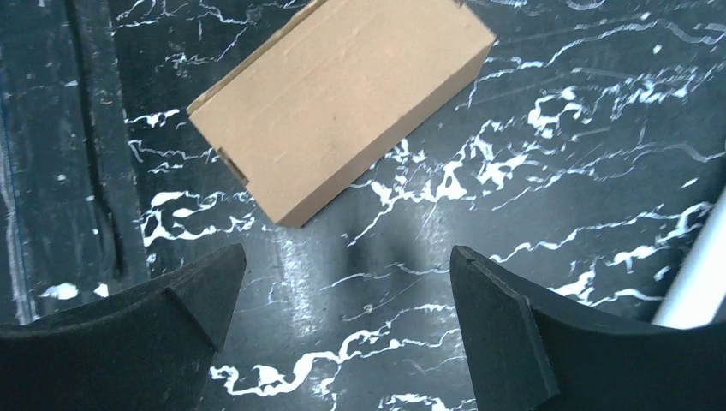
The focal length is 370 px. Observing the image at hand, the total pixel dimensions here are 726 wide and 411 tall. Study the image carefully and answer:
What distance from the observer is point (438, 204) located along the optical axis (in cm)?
27.8

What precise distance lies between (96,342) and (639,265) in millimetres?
321

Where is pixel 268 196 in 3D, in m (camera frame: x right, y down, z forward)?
(-0.059, -0.008, 0.231)

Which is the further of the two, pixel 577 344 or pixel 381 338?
pixel 381 338

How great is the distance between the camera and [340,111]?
0.23 m

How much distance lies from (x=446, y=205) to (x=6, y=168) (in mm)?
350

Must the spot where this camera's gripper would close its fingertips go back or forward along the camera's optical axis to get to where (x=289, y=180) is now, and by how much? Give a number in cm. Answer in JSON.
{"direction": "forward", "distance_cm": 8.1}

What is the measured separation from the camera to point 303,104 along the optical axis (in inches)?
9.20

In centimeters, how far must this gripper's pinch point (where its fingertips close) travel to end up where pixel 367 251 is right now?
13.1

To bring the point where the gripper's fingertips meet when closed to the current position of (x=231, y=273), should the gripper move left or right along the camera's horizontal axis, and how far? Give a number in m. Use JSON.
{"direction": "left", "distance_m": 0.041}

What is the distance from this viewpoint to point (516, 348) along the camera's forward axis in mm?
86

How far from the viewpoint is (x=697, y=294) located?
24.3 centimetres

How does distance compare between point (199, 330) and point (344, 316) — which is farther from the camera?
point (344, 316)

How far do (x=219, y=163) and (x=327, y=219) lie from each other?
0.10m

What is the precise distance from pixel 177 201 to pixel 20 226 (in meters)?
0.13

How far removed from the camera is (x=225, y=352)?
28.0 cm

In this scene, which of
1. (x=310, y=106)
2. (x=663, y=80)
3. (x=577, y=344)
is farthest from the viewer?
(x=663, y=80)

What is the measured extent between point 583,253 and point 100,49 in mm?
412

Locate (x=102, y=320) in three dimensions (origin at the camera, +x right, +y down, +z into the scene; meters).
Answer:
(-0.052, 0.022, 0.073)

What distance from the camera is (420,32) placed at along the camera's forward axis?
23.2 centimetres

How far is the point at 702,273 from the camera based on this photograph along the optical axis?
0.24 m

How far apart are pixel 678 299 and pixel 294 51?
30.3cm

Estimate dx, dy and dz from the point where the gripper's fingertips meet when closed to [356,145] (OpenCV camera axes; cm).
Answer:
(0.3, -5.7, 8.1)

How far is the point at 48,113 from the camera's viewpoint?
0.30 meters

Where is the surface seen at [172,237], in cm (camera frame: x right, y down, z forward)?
(-14.9, 2.2, 28.7)

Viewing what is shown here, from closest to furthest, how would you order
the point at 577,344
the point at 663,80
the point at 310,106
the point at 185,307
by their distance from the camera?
the point at 577,344
the point at 185,307
the point at 310,106
the point at 663,80

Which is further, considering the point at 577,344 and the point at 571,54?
the point at 571,54
